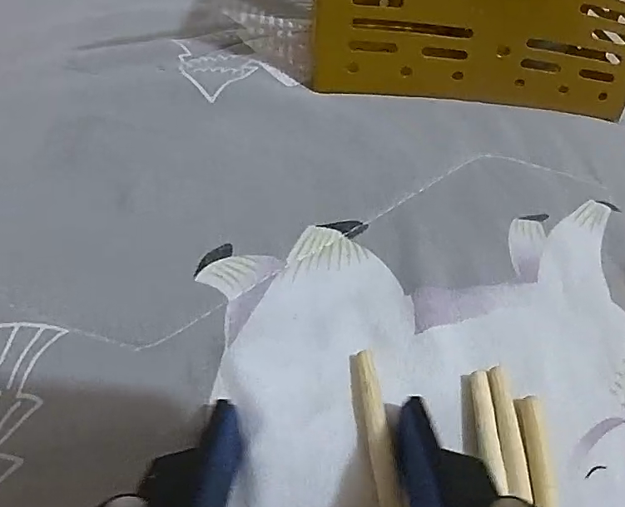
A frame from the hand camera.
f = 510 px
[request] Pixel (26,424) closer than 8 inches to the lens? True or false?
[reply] True.
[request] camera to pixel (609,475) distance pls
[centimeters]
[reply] Maybe 10.9 centimeters.
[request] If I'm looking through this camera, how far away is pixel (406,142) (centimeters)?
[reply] It's about 18.9 centimeters away.
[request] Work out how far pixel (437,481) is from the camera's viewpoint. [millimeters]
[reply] Maybe 86 millimeters.
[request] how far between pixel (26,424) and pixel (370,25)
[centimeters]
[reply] It comes to 18.2 centimeters.
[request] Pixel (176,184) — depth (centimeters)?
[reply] That's 17.2 centimeters.
